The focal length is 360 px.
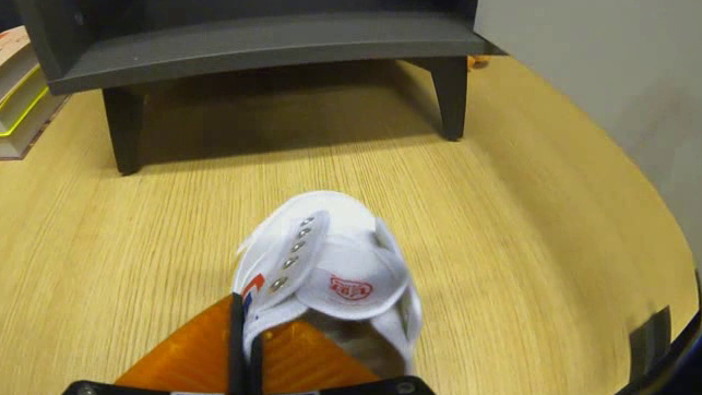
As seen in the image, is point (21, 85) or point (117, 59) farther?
point (21, 85)

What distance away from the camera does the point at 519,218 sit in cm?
27.6

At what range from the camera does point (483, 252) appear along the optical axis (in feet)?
0.83

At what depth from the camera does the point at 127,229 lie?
0.774ft

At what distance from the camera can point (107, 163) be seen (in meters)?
0.28

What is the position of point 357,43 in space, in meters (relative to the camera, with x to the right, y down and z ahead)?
(0.009, -0.112, 0.212)

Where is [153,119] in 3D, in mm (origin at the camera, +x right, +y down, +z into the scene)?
(-208, -94, 330)

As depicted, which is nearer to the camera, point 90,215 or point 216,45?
point 216,45

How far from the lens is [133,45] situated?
19.7 cm

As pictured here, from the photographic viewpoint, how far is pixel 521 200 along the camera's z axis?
0.953 feet

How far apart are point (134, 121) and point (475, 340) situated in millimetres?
323

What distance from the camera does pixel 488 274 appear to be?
0.790 feet

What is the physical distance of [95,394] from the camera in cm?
5.7

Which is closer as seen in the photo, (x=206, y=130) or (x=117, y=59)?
(x=117, y=59)

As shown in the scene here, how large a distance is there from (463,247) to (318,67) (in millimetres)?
307

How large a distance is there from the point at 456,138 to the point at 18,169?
464 millimetres

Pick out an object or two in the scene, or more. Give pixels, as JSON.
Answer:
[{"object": "shoe", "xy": [331, 275]}]

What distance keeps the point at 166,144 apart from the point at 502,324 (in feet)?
1.10
